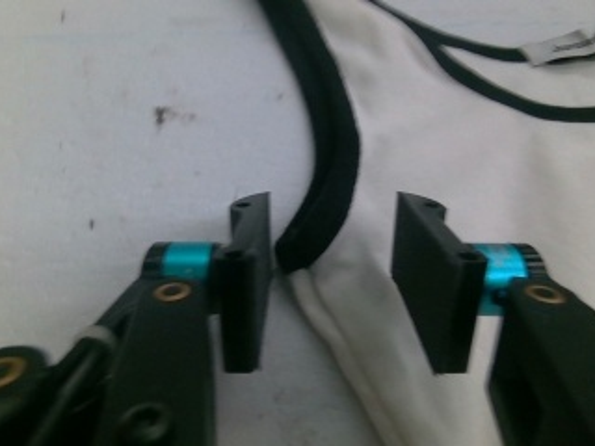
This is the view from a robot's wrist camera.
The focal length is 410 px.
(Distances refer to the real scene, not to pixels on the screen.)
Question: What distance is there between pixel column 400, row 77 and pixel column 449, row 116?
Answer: 1 inch

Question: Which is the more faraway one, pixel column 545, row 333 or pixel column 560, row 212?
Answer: Pixel column 560, row 212 sits farther back.

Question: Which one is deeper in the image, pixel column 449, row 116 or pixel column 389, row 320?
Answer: Pixel column 449, row 116 lies farther out.

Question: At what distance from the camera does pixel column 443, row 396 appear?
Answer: Roughly 4 inches from the viewpoint.

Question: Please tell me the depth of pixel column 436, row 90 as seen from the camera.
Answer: The camera is 7 inches from pixel column 436, row 90.

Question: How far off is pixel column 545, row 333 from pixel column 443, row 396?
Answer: Around 2 inches, point to point.

